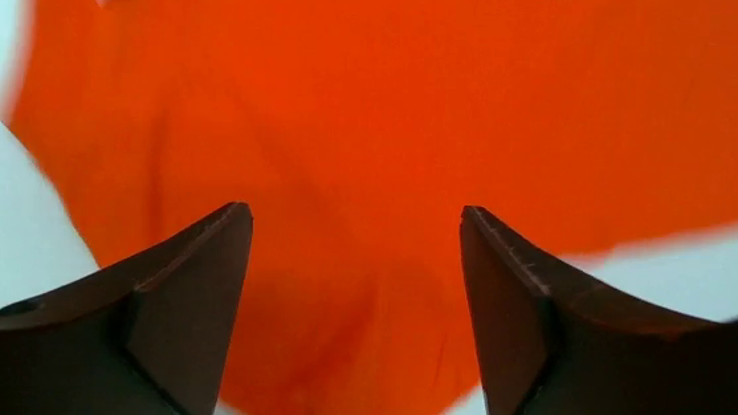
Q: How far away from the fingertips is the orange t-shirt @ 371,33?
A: about 20.0 centimeters
